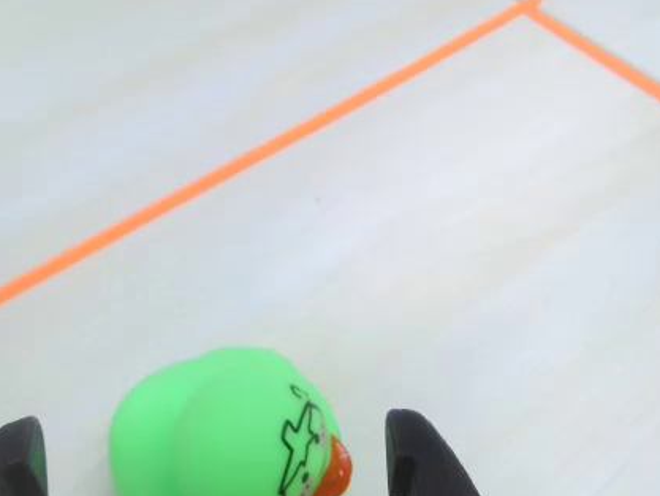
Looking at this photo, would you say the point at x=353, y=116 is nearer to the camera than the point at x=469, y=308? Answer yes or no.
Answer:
No
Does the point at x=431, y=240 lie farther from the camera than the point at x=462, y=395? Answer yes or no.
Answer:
Yes
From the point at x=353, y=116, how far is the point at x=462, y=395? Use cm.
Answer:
14.3cm
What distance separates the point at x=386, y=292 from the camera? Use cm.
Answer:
21.3cm
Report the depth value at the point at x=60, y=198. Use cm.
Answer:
23.3cm
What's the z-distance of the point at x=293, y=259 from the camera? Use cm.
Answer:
22.2cm
